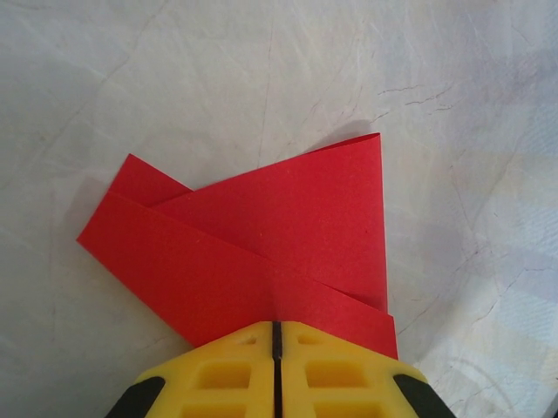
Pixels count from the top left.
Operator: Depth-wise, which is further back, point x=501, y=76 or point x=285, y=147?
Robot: Point x=501, y=76.
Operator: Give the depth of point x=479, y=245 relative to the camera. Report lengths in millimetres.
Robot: 169 mm.
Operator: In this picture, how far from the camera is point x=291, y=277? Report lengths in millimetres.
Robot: 93 mm.
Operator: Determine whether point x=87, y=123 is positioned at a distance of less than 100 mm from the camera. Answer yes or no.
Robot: Yes.
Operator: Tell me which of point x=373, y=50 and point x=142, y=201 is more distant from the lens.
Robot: Point x=373, y=50.
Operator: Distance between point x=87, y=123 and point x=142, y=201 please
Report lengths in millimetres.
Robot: 17 mm.
